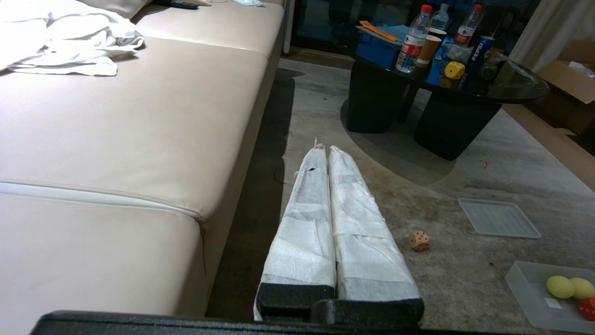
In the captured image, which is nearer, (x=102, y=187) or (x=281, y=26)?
(x=102, y=187)

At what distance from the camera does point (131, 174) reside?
0.477 metres

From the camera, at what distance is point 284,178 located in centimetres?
119.4

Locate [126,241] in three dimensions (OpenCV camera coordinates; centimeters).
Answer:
(-22.0, 8.7, 38.6)

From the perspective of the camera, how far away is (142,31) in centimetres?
102.3

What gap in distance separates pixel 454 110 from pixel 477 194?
38.7 cm

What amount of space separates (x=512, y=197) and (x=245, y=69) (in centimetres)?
125.9

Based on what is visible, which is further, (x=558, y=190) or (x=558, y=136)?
(x=558, y=136)

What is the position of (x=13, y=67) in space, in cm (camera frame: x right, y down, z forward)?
(-62.9, -23.7, 66.9)

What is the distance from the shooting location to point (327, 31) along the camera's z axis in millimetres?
2475

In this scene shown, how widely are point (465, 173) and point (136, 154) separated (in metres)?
1.404

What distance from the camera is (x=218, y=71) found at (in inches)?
32.48

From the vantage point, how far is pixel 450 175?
4.548 feet

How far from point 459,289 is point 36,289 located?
1.007 metres

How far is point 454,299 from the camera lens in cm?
89.0

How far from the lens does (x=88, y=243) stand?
0.377 meters

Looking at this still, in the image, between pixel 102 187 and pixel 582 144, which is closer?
pixel 102 187
